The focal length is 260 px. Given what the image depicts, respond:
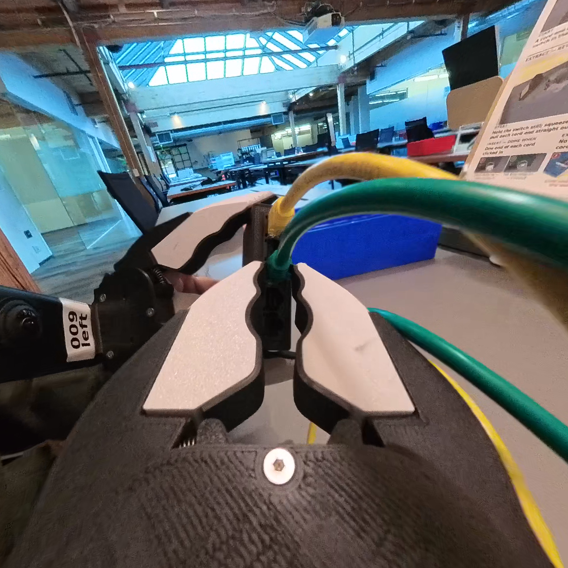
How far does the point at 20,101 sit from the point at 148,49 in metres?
2.277

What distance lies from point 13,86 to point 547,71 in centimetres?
601.0

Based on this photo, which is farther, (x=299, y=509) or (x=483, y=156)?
(x=483, y=156)

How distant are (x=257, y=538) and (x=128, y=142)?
557.0cm

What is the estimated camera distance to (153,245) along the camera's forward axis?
7.07 inches

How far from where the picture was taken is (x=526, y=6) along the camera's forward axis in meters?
5.026

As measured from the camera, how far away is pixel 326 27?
4230mm

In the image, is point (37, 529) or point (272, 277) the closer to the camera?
point (37, 529)

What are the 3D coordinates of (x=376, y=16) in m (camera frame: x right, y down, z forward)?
(1.707, -4.939, 4.899)

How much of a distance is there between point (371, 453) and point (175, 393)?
0.155 ft

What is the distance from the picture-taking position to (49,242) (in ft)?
15.079

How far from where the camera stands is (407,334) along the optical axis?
0.089 metres

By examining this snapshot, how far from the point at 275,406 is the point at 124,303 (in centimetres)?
16.9

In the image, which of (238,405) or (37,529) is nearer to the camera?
(37,529)

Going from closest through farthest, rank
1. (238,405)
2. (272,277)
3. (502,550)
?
(502,550)
(238,405)
(272,277)

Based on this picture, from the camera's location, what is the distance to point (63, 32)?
11.711ft

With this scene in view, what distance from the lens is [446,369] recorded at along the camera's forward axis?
0.886ft

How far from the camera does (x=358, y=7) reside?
471.7cm

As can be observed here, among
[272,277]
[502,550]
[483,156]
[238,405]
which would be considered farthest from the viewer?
[483,156]

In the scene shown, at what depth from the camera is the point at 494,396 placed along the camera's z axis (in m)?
0.069

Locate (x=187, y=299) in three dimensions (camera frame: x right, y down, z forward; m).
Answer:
(-0.074, 0.012, 0.199)

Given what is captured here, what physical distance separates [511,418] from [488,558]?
241 mm

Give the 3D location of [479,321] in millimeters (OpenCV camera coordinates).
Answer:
(236, 45, 324)
